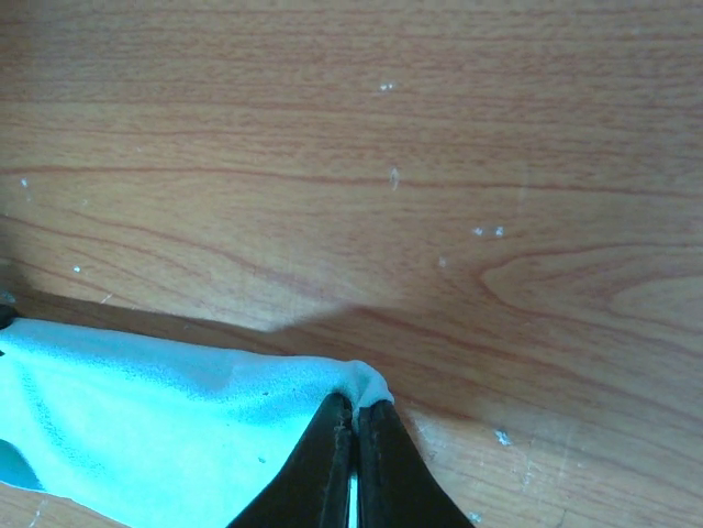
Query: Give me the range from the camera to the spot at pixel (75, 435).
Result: 5.1 in
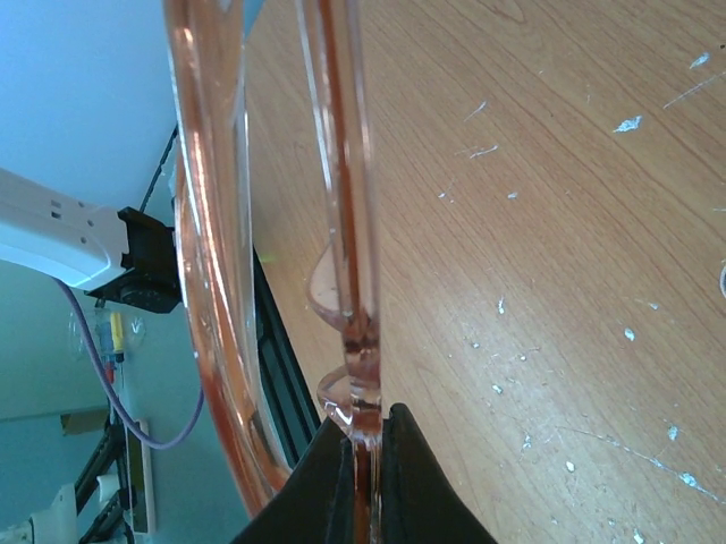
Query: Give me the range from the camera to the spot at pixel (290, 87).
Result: 18.0 in
